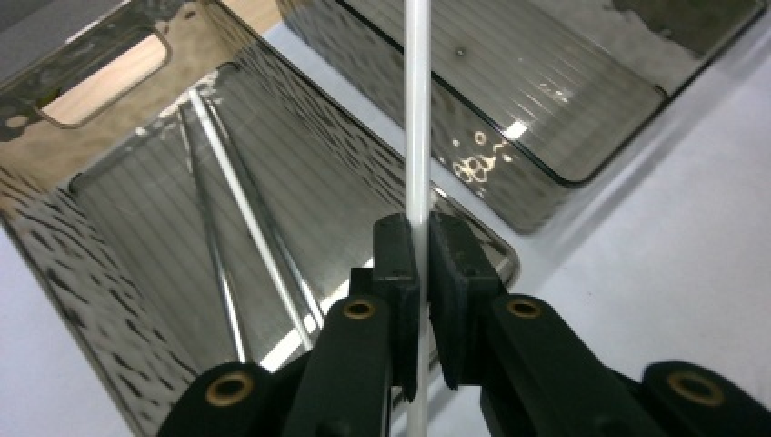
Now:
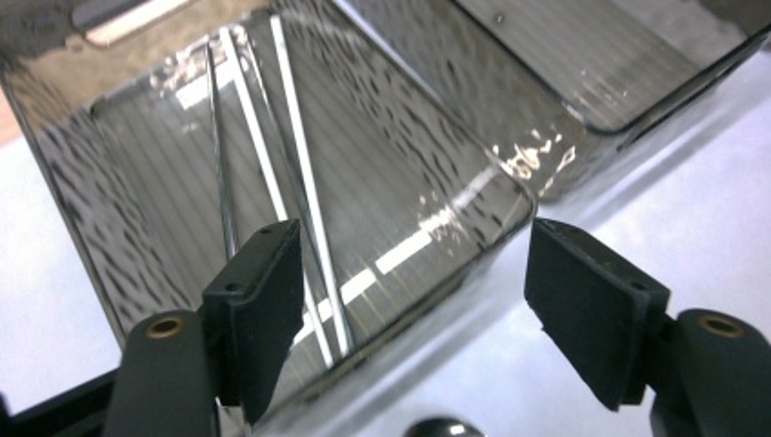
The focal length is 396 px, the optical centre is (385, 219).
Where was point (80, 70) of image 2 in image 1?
[53, 151]
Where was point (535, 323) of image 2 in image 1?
hidden
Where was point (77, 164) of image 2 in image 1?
[68, 259]
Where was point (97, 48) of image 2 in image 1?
[66, 129]
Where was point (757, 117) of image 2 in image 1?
[706, 127]
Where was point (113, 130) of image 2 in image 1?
[95, 205]
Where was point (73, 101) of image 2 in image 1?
[50, 185]
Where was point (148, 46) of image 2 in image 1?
[118, 117]
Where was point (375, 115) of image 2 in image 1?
[353, 166]
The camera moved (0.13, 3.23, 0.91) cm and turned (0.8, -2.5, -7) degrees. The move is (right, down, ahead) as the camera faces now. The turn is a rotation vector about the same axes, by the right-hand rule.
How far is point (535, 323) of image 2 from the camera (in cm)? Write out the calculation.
Match in image 1: hidden, so can't triangulate
Depth ≈ 20.6 cm
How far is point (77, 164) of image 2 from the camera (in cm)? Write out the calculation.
Match in image 1: (68, 259)
Lens distortion: small
Corrected for the turn = (68, 259) rotated by (-0.8, 2.5, 7) degrees = (92, 226)
Disparity in y = 226 − 164 = 62 px
Pixels from centre = 226 − 219 = 7 px
Depth = (focal length × move down − pixels from centre × move ahead) ÷ disparity = (396 × 3.23 − 7 × 0.91) ÷ 62 = (1279.08 − 6.37) ÷ 62 = 1272.71 ÷ 62 = 20.5 cm
